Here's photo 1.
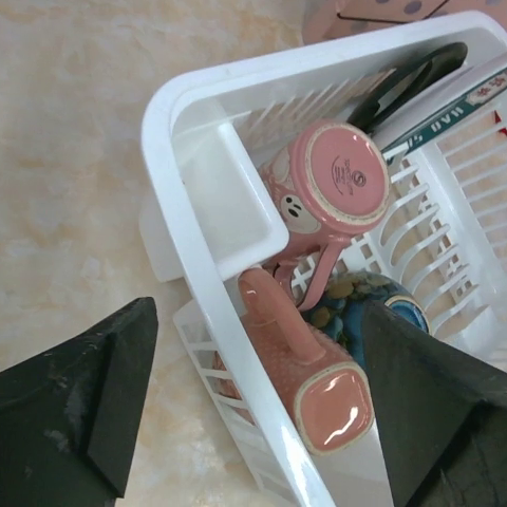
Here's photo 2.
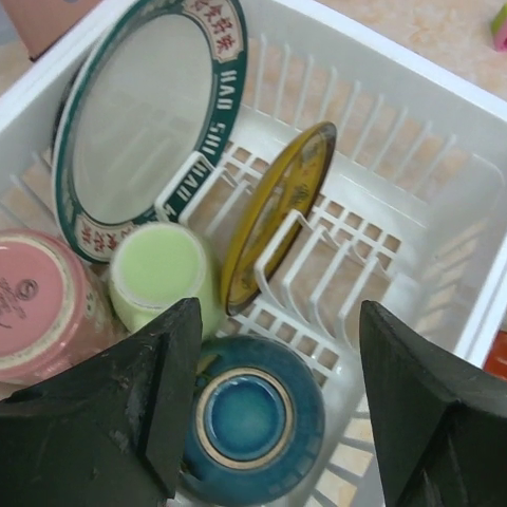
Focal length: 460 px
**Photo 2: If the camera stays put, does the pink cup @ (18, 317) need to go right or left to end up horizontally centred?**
Right

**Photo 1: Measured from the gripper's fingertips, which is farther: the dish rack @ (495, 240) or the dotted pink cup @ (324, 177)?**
The dish rack

